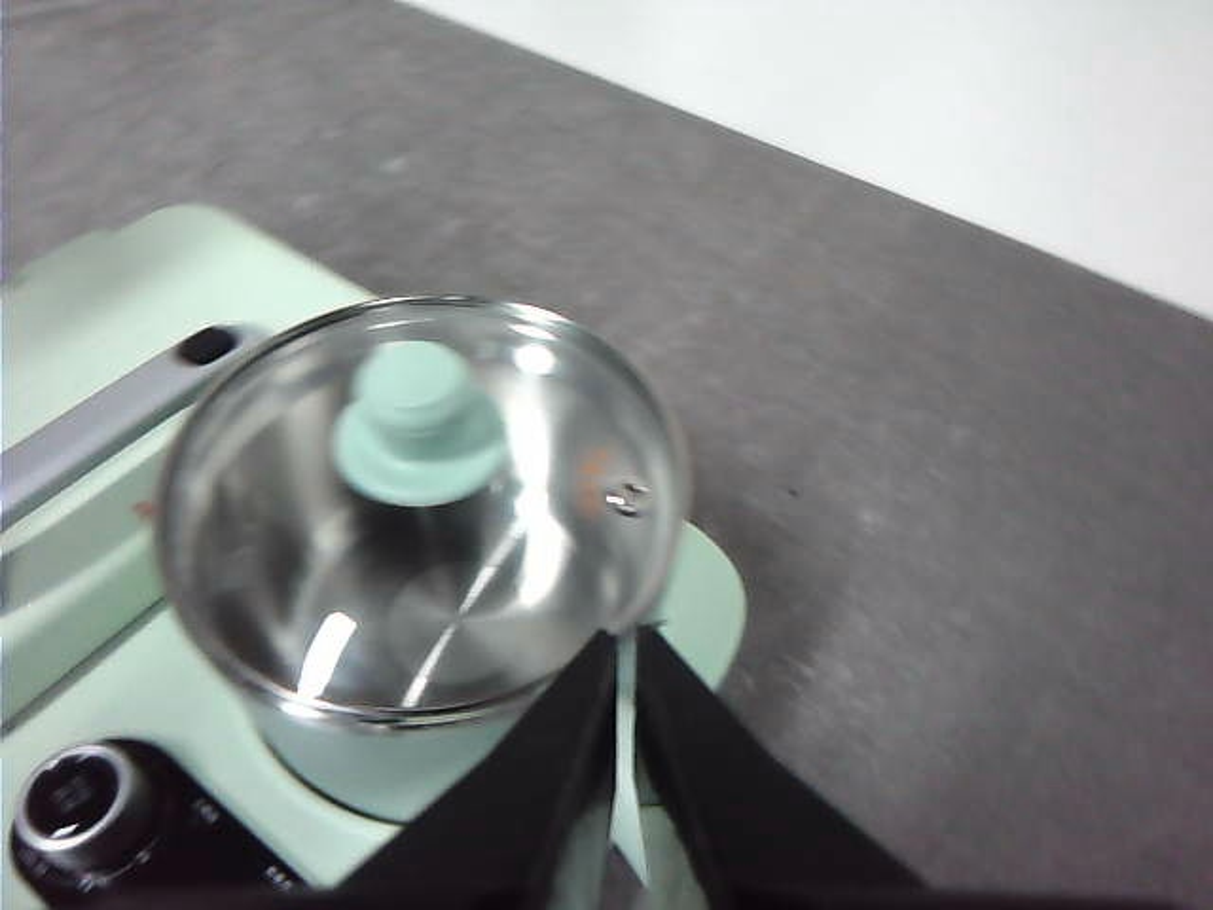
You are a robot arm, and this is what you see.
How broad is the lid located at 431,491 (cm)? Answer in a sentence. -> The breadth of the lid located at 431,491 is about 15.3 centimeters.
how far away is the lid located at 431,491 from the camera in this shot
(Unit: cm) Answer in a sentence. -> The distance between the lens and the lid located at 431,491 is 23.6 centimeters.
